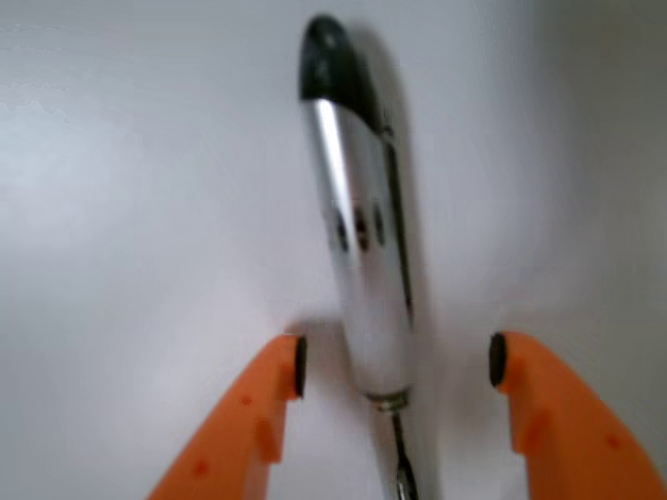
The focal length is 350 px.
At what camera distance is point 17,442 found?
114 millimetres
